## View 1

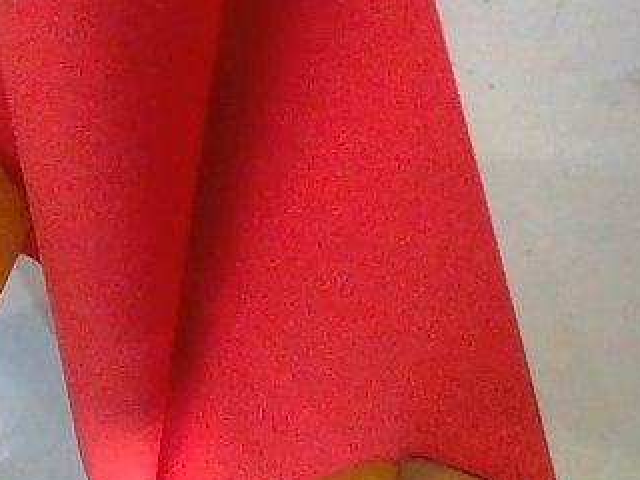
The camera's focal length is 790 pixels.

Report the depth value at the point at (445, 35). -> 6.2 centimetres
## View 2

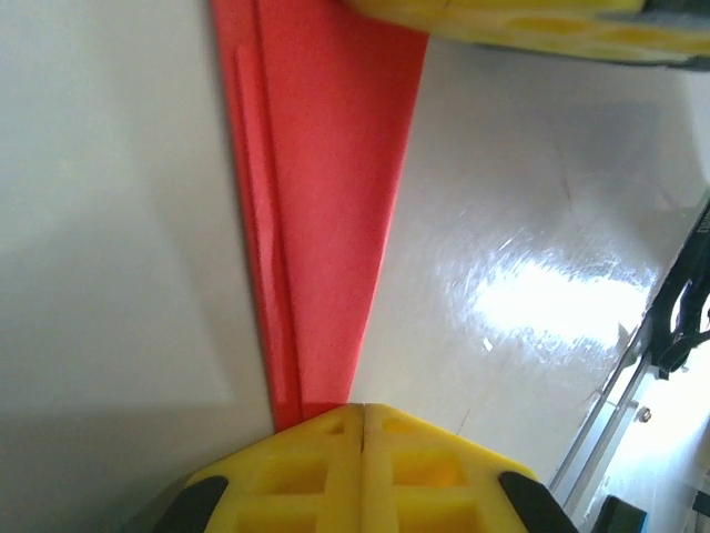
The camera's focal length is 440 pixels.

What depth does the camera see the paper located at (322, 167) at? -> 7.5 centimetres
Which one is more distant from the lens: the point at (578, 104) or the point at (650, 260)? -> the point at (650, 260)
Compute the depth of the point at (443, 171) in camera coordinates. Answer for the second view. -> 9.9 centimetres
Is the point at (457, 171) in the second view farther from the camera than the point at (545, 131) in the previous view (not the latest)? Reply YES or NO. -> YES
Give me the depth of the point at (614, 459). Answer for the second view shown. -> 24.8 centimetres
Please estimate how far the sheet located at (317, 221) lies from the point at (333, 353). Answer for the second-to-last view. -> 1.7 centimetres
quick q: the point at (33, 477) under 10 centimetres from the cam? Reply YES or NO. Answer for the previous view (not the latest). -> NO
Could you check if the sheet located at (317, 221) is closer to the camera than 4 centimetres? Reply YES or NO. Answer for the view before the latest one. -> NO
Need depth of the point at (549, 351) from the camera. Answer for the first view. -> 6.8 centimetres
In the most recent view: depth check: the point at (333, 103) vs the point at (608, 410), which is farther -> the point at (608, 410)
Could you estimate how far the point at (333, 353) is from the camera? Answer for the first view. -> 9.0 centimetres
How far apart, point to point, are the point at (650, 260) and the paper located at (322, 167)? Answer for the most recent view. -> 22.7 centimetres
